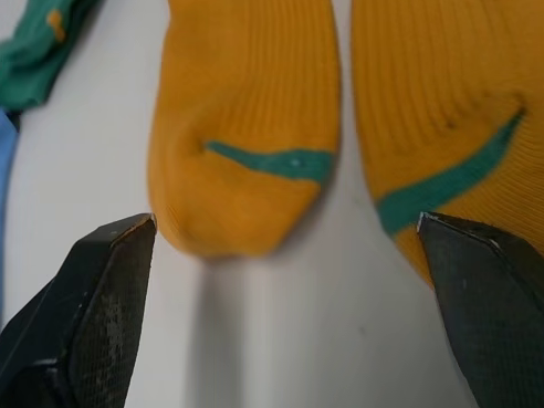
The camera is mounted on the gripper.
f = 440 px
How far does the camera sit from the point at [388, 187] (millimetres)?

109 millimetres

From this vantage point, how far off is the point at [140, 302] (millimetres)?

97 millimetres

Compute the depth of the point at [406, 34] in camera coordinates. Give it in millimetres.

123 millimetres

